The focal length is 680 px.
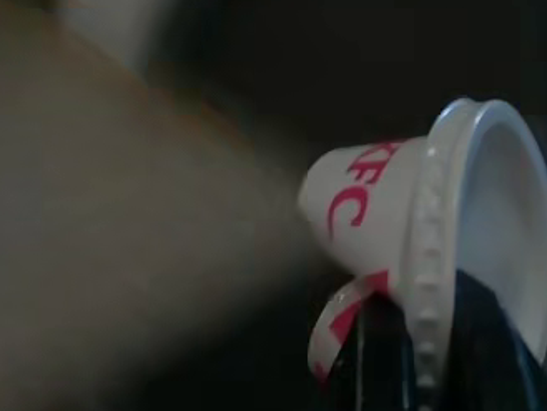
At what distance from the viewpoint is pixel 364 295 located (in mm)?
99

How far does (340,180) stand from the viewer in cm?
12.1

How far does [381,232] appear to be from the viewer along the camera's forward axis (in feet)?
0.331

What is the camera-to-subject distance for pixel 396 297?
90 mm

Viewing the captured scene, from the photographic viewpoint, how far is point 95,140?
2.798 ft

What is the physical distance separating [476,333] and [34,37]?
36.50 inches

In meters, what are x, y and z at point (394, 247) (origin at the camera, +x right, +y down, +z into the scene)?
(0.017, 0.006, 0.095)

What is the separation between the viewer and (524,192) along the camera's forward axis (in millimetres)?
129

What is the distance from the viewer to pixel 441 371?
0.271 ft

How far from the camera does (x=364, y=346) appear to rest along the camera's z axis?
0.082 metres

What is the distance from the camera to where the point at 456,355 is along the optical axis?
0.080m

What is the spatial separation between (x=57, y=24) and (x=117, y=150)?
0.778ft

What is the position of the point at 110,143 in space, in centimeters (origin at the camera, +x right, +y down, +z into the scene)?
(-19.4, -7.5, 85.4)

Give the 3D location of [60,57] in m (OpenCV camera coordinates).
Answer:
(-0.268, -0.189, 0.904)

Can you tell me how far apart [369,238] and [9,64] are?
2.856 ft
